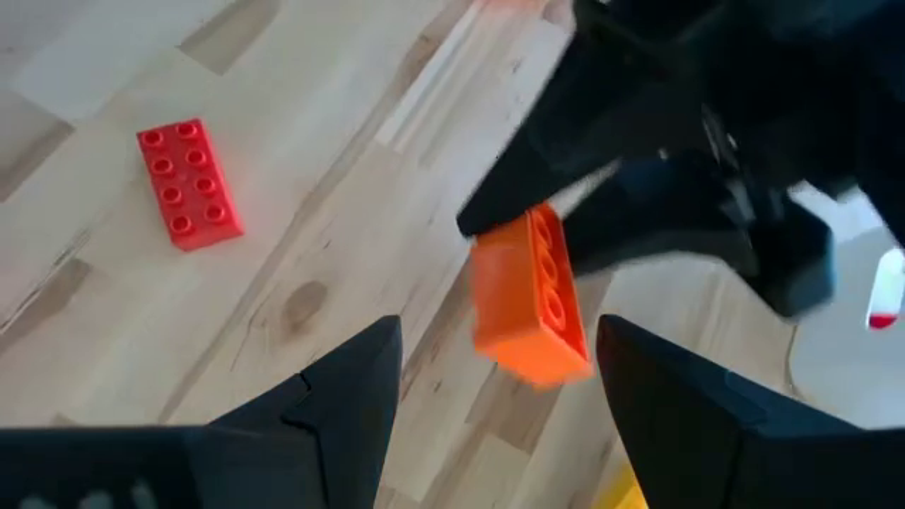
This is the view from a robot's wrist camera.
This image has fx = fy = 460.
### Along the tool's pointing axis, how far past the tip is the held block at (530, 296)?
1.3 inches.

### Need the left-right offset of the held block at (530, 296) wrt the fingertips.
0.4 inches to the right.

